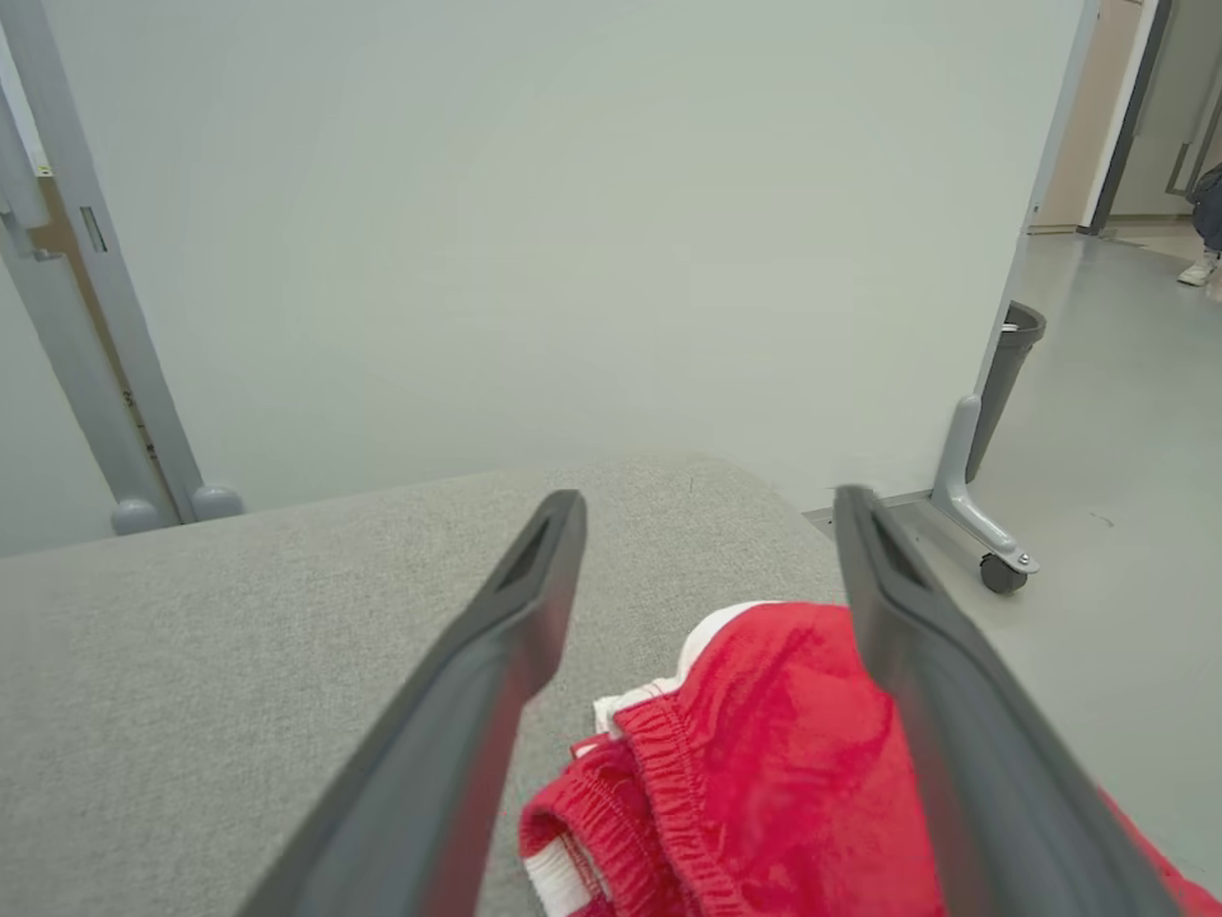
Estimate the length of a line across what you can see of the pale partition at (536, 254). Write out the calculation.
Actual size ≈ 98.2 cm
Opposite edges: (125, 254), (1010, 254)
Apparent size = 1010 - 125 = 885 px
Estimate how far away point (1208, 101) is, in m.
3.280
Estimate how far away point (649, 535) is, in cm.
38.1
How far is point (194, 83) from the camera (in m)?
0.469
